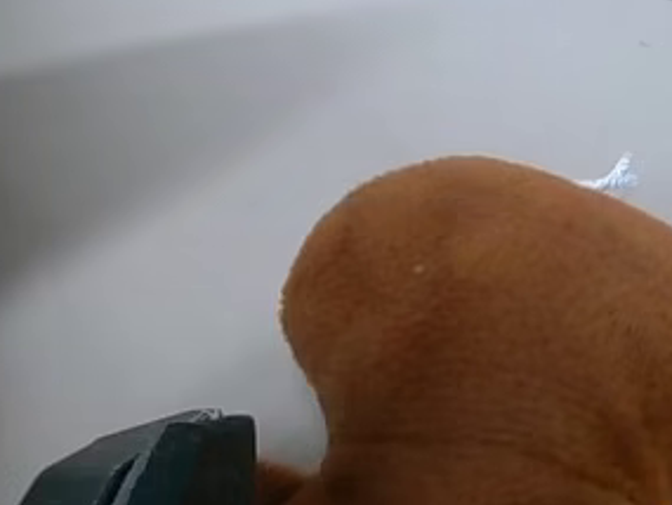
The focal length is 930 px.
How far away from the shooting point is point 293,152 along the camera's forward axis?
0.624 feet

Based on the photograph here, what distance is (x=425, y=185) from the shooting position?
0.128 m

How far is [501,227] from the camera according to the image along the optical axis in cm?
12.0

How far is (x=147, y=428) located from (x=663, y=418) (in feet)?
0.200

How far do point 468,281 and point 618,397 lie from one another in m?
0.024

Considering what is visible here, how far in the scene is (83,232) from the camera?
0.175m

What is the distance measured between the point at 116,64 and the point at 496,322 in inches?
4.84

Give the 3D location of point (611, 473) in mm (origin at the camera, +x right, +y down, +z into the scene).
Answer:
(32, 26, 104)

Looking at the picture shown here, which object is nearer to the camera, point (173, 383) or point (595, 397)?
point (595, 397)

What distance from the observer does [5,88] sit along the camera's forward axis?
0.198m

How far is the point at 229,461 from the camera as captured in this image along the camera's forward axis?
91mm

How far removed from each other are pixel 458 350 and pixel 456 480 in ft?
0.053

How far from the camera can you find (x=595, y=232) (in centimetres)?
12.0

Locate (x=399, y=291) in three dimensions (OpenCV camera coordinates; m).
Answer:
(0.008, 0.005, 0.120)

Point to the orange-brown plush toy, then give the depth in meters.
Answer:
(519,338), 0.110 meters

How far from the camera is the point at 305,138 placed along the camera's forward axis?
0.193m

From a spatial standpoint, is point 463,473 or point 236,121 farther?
point 236,121
